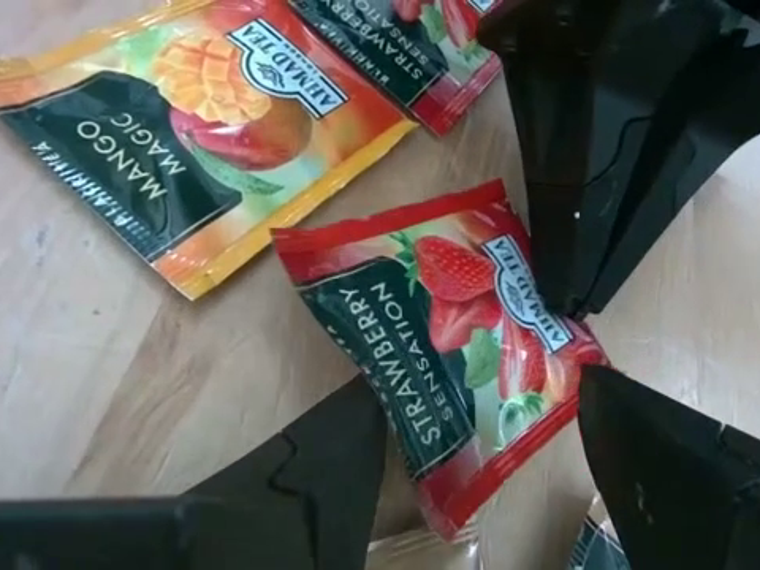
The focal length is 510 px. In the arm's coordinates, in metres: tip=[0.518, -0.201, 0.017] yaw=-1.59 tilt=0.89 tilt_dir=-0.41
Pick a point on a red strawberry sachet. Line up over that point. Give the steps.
Red strawberry sachet: at (459, 339)
Spot straight below the gripper: (479, 379)
Error right in the image ~ -0.005 m
Error up in the image ~ 0.008 m
Image right, in the arm's axes = (cos(yaw), sin(yaw)) = (cos(-1.59), sin(-1.59)) = (-0.019, -1.000)
Image up, in the arm's axes = (-sin(yaw), cos(yaw)) = (1.000, -0.019)
Move = error right * image right + error up * image up = -0.005 * (-0.019, -1.000) + 0.008 * (1.000, -0.019) = (0.008, 0.005) m
New position = tip + move = (0.518, -0.201) + (0.008, 0.005) = (0.526, -0.196) m
Distance to move = sqrt(0.008**2 + 0.005**2) = 0.009 m
Lined up to begin with (within 0.02 m)? 0.009 < 0.02, so yes
